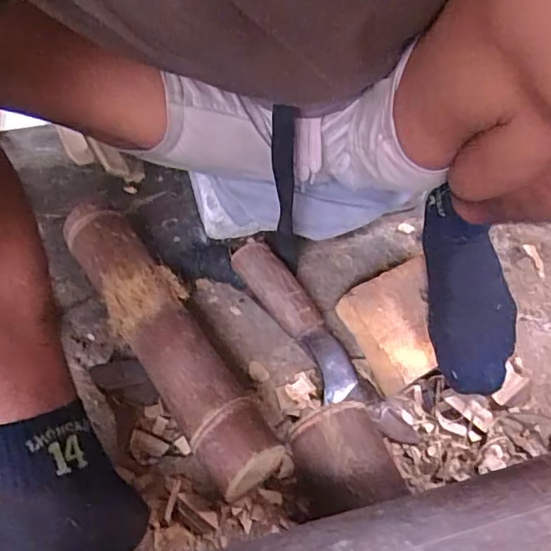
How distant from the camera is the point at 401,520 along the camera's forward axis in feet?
1.241

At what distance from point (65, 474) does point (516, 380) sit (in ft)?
1.474

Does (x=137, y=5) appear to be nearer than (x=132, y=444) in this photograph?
Yes

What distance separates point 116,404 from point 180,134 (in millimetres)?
273

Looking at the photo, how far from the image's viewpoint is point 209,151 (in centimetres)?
50.3

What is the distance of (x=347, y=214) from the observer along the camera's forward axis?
63.2 cm

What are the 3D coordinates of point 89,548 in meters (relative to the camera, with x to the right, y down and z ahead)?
(-0.141, 0.208, 0.412)

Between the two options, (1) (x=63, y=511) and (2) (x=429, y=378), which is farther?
(2) (x=429, y=378)

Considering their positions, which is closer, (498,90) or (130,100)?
(498,90)

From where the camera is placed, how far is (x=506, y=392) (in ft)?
1.865

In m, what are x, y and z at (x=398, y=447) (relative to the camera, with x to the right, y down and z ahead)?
(0.122, 0.170, 0.534)

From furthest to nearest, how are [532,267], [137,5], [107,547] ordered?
[532,267]
[107,547]
[137,5]

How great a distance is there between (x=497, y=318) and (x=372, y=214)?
0.606ft

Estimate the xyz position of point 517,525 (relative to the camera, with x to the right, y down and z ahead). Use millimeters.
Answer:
(169, 174, 378)

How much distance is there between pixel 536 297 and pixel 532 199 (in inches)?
14.98

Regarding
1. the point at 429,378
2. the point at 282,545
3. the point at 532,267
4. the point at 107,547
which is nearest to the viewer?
the point at 282,545

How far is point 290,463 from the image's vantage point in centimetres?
51.1

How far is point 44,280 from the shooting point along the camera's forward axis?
16.12 inches

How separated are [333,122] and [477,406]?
1.070 feet

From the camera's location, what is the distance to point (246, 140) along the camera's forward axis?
1.682 feet

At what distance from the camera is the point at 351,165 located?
526mm

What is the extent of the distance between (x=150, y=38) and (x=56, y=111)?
0.156 meters

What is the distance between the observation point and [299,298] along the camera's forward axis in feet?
1.901
